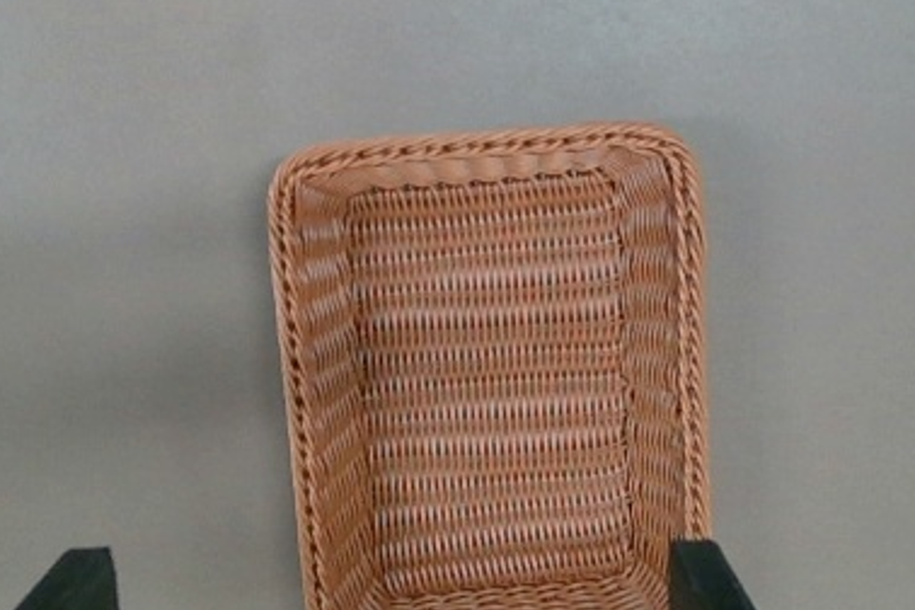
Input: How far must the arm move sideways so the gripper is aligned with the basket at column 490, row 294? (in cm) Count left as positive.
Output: -3.7
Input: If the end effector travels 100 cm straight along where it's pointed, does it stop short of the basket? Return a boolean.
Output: False
